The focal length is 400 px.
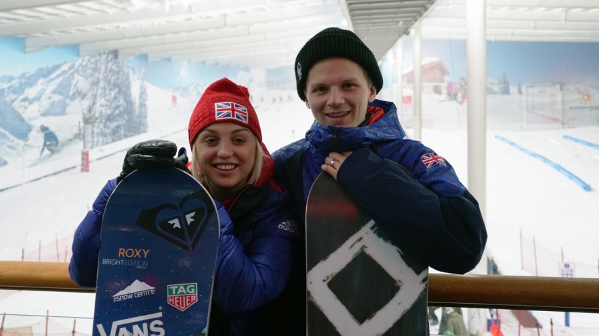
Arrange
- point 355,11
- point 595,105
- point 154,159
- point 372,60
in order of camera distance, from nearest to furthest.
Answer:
1. point 154,159
2. point 372,60
3. point 355,11
4. point 595,105

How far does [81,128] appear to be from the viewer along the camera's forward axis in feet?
37.8

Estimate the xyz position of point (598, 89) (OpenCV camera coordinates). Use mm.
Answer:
(6482, -1704, 8727)

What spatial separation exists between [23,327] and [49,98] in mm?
10354

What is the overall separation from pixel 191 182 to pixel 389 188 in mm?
444

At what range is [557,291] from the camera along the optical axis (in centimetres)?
94

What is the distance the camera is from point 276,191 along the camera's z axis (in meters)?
0.99

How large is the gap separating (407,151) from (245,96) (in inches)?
18.3

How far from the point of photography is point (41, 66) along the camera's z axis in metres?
8.79

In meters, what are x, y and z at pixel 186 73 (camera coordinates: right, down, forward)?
(-3.50, -2.93, 12.49)

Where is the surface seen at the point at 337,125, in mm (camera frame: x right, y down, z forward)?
(91, -103, 964)

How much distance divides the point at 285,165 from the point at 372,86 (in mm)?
309

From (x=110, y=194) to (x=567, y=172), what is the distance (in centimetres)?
1231

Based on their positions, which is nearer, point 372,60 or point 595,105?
point 372,60

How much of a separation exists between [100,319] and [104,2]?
23.7 ft

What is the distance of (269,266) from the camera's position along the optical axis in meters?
0.86

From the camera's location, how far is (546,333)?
5.79 meters

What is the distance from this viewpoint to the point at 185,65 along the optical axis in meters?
12.1

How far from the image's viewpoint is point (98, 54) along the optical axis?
32.8ft

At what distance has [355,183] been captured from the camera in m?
0.86

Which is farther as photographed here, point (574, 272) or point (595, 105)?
point (595, 105)

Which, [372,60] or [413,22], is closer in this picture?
[372,60]

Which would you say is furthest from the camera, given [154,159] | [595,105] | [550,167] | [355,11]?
[550,167]
